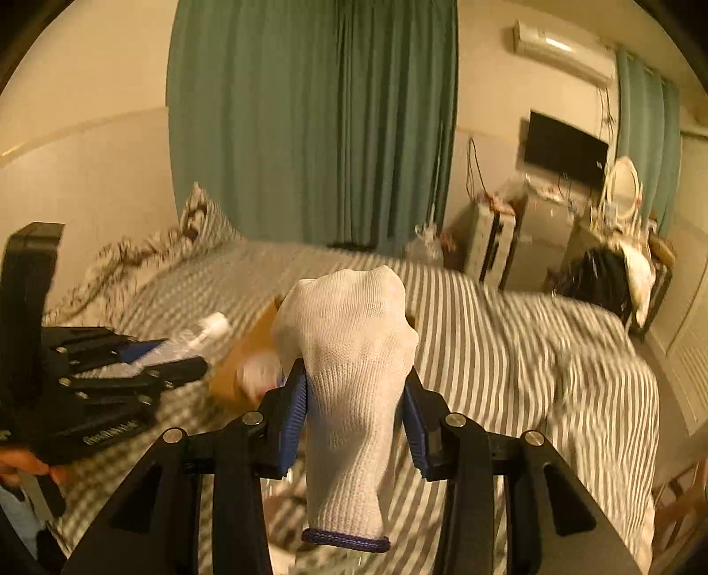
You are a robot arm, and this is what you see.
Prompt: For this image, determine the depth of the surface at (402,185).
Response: 208.3 cm

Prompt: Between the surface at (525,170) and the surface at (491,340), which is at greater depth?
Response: the surface at (525,170)

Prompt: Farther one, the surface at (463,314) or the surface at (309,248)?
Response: the surface at (309,248)

